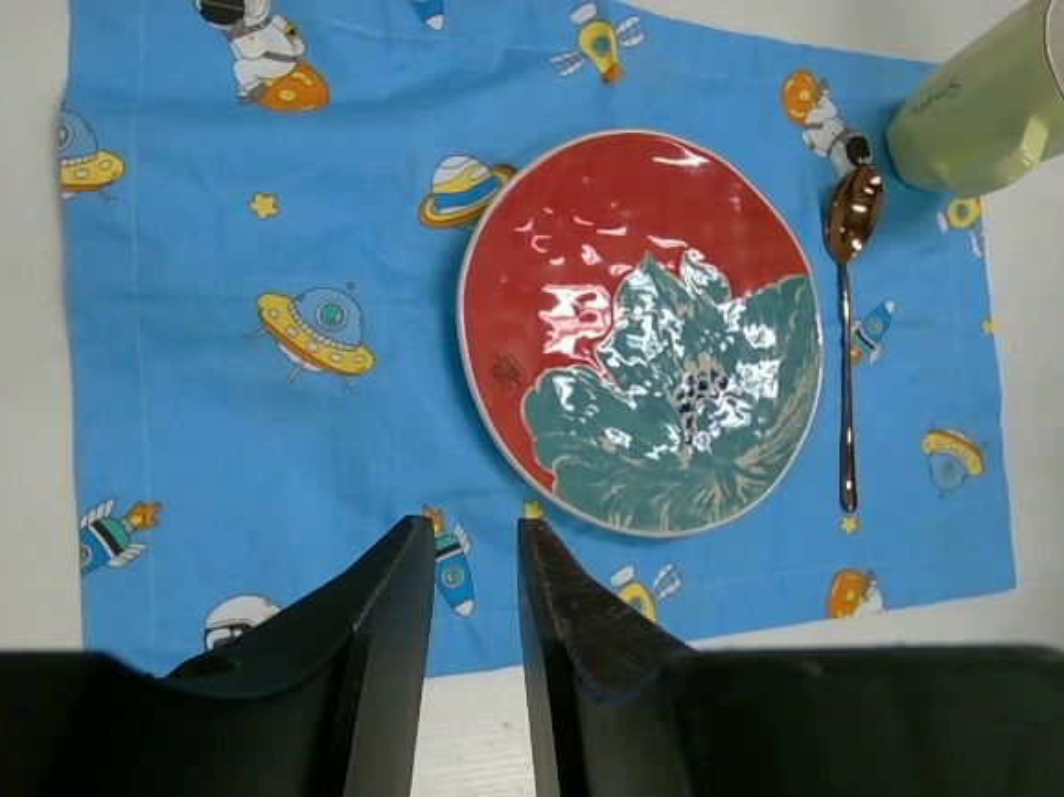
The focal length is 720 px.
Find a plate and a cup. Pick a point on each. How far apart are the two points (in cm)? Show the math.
Plate: pixel (637, 317), depth ≈ 38.9 cm
Cup: pixel (998, 109), depth ≈ 38.7 cm
Offset across the image ≈ 22.7 cm
Depth offset = 38.9 - 38.7 = 0.2 cm
Straight-line distance = √(offset across the image² + depth offset²) = √(22.7² + 0.2²) = 22.7 cm
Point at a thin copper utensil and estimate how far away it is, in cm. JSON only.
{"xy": [855, 207], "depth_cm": 43.4}
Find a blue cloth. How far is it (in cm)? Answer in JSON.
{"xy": [229, 201], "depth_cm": 32.9}
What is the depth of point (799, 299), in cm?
41.1
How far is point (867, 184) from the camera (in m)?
0.437
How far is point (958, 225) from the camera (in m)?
0.483
